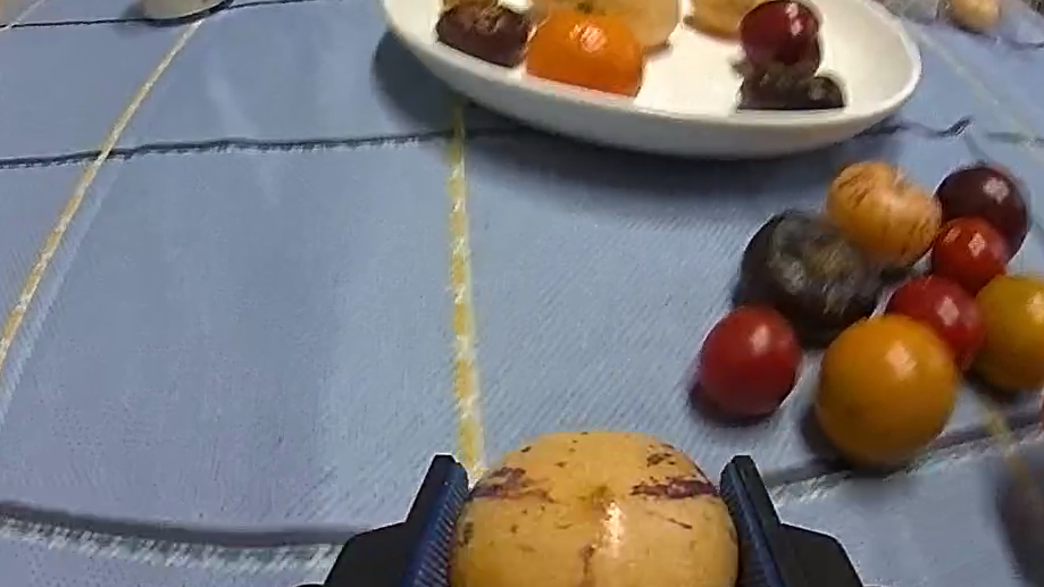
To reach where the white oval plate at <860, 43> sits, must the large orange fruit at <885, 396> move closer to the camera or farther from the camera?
Farther
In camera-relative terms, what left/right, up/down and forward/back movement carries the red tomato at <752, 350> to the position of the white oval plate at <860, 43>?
Right by 4 inches, up by 6 inches and forward by 6 inches
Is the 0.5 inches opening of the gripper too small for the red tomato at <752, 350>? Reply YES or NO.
YES
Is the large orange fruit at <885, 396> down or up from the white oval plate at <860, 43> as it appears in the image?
Down
